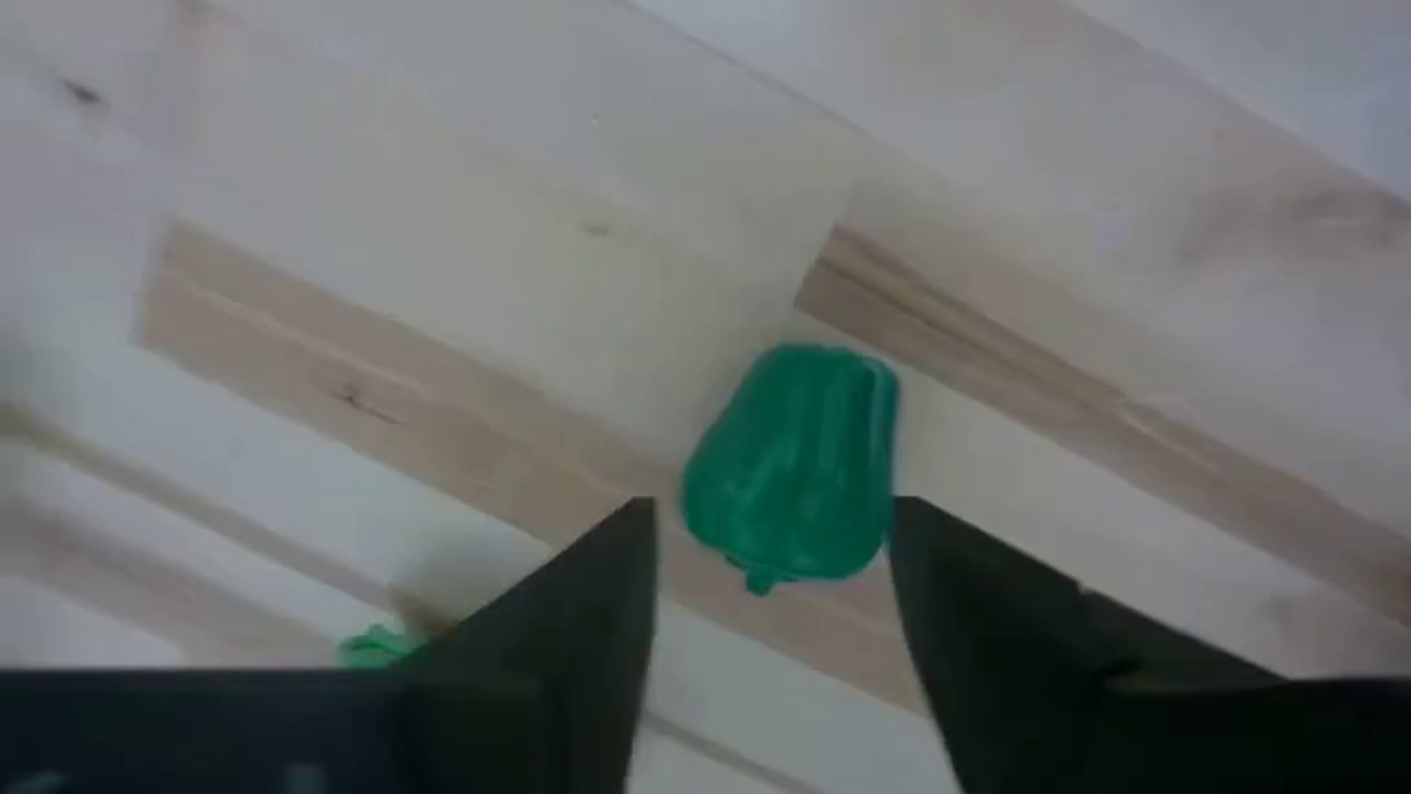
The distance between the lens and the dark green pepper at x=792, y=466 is 15 cm.
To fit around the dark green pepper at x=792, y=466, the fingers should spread 4 cm.
